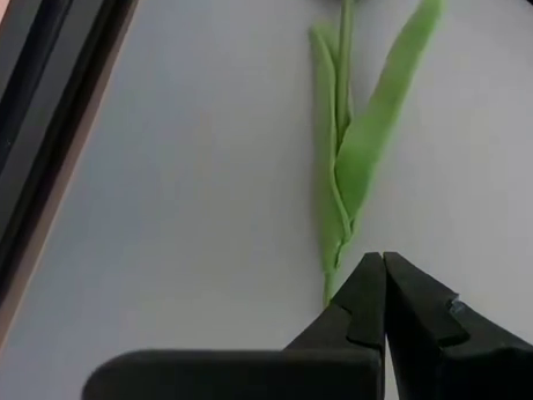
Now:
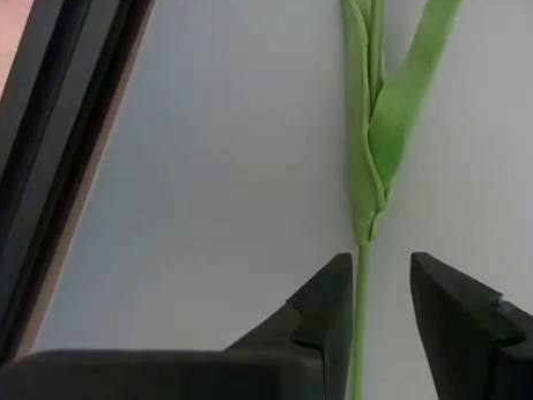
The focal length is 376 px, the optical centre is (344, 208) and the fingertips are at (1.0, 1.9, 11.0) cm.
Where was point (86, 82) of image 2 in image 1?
[59, 93]
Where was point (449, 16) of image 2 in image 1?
[409, 69]
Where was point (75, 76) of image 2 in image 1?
[49, 85]
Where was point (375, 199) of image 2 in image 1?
[341, 232]
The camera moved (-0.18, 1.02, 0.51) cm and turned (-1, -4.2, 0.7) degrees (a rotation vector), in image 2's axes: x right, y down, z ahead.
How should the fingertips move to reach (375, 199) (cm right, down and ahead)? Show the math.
In image 1: (341, 232)
Lens distortion: small
Corrected for the turn = (341, 232) rotated by (1, 4.2, -0.7) degrees = (369, 225)
Disparity in y = 225 - 199 = 26 px
Pixels from centre = 225 - 208 = 17 px
Depth = (focal length * move down - pixels from centre * move ahead) / disparity = (376 * 1.02 - 17 * 0.51) / 26 = (383.52 - 8.67) / 26 = 374.85 / 26 = 14.4 cm
Right of the camera = (x - centre x) * depth / focal length = (375 - 344) * 14.4 / 376 = 1.2 cm
Down from the camera = (y - centre y) * depth / focal length = (199 - 208) * 14.4 / 376 = -0.3 cm
Offset = (right, down, depth) - fingertips = (1.2, -0.3, 14.4) - (1.0, 1.9, 11.0) = (0.2, -2.2, 3.4) cm
Would the fingertips close on that exact spot? no
